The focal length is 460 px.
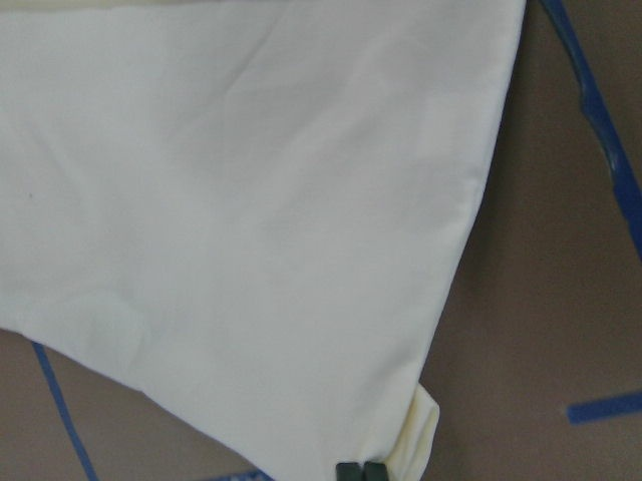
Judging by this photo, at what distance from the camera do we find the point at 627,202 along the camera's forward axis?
205mm

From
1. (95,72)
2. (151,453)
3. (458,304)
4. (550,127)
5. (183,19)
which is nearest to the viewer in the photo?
(550,127)

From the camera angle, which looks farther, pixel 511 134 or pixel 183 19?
pixel 183 19

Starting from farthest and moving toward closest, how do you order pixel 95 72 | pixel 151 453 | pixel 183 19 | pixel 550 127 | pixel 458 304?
pixel 151 453 > pixel 95 72 > pixel 183 19 > pixel 458 304 > pixel 550 127

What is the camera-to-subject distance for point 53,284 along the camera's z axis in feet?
1.072

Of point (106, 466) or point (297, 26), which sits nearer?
point (297, 26)

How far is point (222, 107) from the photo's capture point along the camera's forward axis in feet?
0.857

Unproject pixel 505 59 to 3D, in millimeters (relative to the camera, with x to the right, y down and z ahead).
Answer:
(82, -81, 208)

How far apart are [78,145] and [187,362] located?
0.156m

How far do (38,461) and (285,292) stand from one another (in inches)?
10.64

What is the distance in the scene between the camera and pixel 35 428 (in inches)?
14.03

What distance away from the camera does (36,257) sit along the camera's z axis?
327 mm

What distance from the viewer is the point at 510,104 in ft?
0.706

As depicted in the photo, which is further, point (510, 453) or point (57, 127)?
point (57, 127)

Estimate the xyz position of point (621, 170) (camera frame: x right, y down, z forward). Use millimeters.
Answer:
(132, -30, 204)

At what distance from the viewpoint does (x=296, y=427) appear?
0.792 feet

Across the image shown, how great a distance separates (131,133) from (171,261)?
8.2 cm

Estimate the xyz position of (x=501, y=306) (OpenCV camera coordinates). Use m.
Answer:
(0.089, 0.033, 0.230)

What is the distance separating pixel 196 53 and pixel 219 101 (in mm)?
30

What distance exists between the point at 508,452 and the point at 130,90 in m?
0.294

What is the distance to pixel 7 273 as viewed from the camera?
0.339m

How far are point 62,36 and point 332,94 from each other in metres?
0.184

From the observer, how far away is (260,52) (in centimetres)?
24.9
